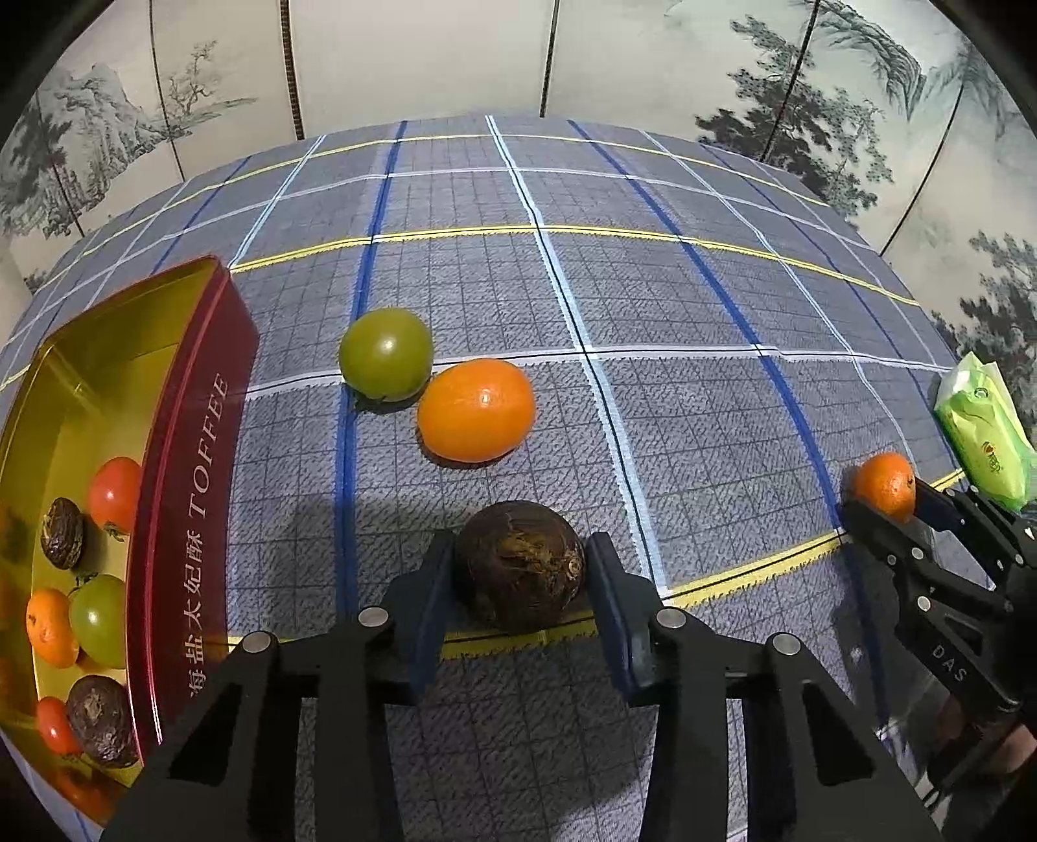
Q1. If y grows downward from the top of the photo, does the green fruit located at (387, 349) have a bigger y than the dark wrinkled fruit located at (520, 565)?
A1. no

Q2. In OpenGL-style texture coordinates with v = 0 at the bottom of the image, which has the greater v, the dark wrinkled fruit located at (520, 565) or the green fruit located at (387, 349)?
A2. the green fruit

